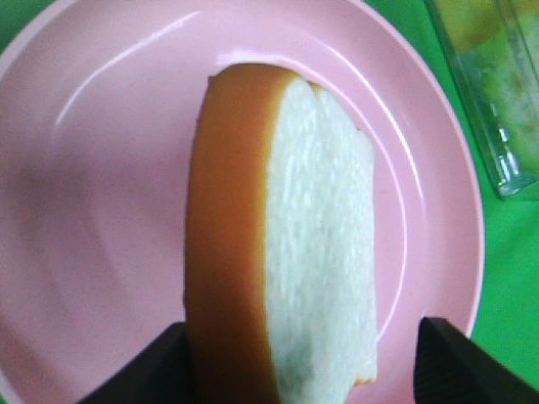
Is the gap between the fingertips and the white bread slice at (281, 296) smaller than 10 millimeters?

No.

Is the gap between the fingertips and the plate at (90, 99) smaller than 50 millimeters?

No.

